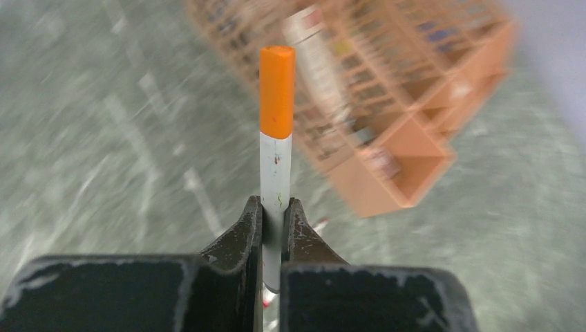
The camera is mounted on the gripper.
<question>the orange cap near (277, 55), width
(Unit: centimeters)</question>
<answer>1.1 centimeters</answer>
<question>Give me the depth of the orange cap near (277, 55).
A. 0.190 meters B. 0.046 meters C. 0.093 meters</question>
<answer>C</answer>
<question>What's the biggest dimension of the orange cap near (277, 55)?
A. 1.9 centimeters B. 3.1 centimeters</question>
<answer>B</answer>
